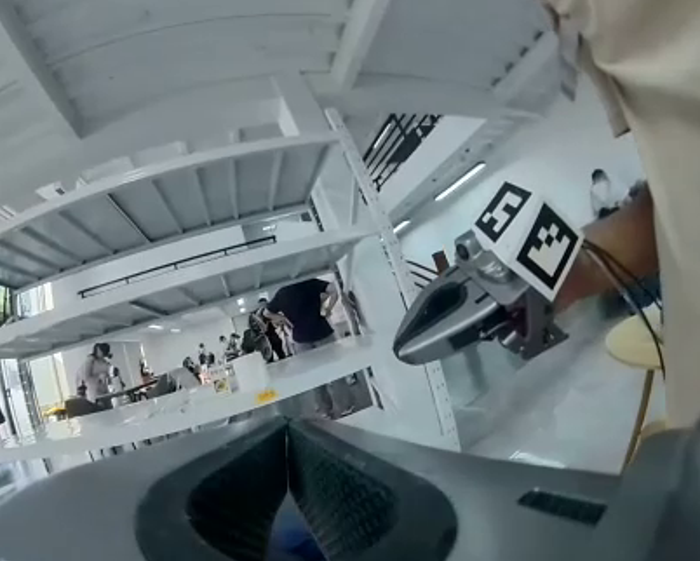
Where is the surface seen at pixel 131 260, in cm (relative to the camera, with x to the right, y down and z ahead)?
(-553.1, -59.4, 522.0)

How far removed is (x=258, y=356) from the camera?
0.74m

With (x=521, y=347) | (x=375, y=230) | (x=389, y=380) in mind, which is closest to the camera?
(x=521, y=347)

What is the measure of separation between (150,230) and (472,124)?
12.475 feet

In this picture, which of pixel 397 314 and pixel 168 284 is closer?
pixel 168 284

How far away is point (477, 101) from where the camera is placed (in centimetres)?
255.9

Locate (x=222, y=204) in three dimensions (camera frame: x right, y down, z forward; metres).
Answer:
(-0.620, -0.391, 1.174)

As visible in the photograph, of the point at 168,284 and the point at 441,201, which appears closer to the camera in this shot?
the point at 168,284

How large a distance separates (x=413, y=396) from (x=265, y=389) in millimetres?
911

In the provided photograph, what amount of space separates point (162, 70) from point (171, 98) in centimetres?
20.3

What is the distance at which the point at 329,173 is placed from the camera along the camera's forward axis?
1476 millimetres

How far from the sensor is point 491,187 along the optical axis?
4.25 m

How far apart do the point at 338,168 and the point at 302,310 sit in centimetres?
123.2

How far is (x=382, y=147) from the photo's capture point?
15.947 feet

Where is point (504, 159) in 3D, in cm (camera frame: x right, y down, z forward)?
(250.8, -188.5, 392.3)

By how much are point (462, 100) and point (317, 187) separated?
6.935 ft

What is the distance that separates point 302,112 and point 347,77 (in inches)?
20.04

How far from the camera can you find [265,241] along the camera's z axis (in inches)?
263.03

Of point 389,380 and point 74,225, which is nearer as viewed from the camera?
point 74,225

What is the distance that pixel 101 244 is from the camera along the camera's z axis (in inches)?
36.01

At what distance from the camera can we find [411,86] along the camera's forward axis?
2.13 m

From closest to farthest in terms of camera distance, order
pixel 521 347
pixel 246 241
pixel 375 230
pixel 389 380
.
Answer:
1. pixel 521 347
2. pixel 375 230
3. pixel 389 380
4. pixel 246 241

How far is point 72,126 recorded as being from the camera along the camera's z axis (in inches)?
34.61
